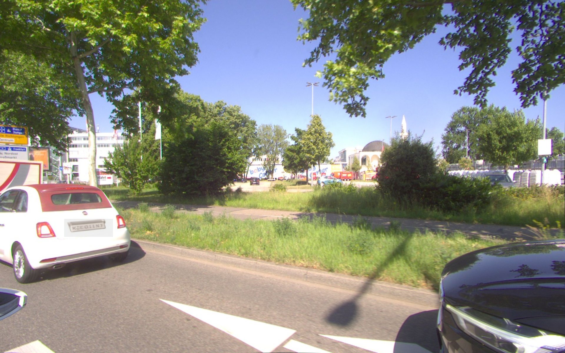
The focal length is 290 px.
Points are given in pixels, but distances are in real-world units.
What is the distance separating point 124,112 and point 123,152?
8806 millimetres

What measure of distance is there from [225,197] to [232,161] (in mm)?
2277

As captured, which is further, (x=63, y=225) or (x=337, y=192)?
(x=337, y=192)

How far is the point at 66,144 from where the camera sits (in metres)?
22.9

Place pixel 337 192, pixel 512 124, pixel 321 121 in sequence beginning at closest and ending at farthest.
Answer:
pixel 337 192, pixel 321 121, pixel 512 124

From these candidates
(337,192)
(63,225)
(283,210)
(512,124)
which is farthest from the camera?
(512,124)

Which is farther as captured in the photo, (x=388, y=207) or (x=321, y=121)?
(x=321, y=121)

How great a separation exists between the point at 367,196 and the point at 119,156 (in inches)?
788

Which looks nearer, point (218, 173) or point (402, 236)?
point (402, 236)

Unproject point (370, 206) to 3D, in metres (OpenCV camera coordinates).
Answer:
(4.03, 1.07, 13.20)

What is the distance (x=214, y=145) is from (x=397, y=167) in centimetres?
1138

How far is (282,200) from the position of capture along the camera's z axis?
52.6 feet

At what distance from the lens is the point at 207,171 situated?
1916 cm

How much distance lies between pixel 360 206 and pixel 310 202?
3.26 metres

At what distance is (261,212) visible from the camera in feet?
44.3

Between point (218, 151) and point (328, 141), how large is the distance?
9157 mm

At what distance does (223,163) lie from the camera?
19066 millimetres

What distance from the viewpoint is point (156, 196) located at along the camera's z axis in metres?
23.9

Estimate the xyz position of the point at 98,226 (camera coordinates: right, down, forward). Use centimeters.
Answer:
(-324, 76, 507)

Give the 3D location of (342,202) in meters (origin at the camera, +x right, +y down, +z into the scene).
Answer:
(2.88, 0.97, 13.89)

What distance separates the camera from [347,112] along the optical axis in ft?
22.5

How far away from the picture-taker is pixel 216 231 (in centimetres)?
742

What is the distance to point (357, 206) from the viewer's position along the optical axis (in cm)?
1337
